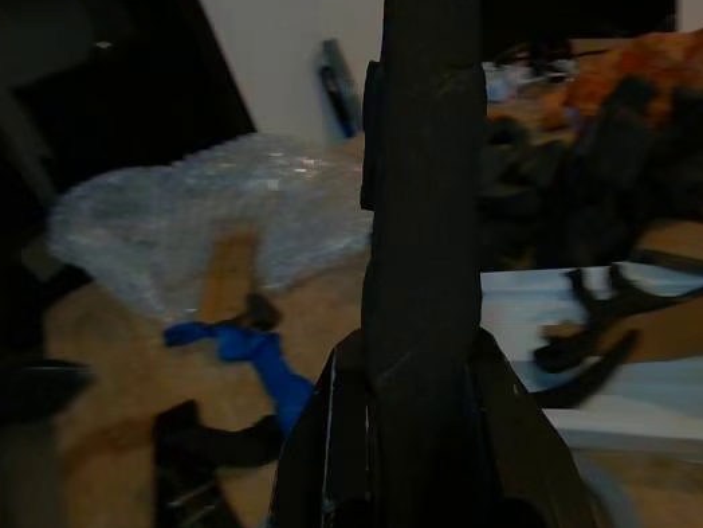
How much distance separates the camera from the spot at <506, 434>?
Options: 0.072 m | 0.751 m | 0.343 m | 0.157 m
Answer: 0.072 m
Is the spot at <597, 227> more distant from the camera than 0.1 m?
Options: No | Yes
Answer: Yes
Where along the depth axis is the spot at <596, 176>, counting from the camera?
Options: 0.275 m | 0.574 m | 1.198 m | 2.499 m
Answer: 0.275 m
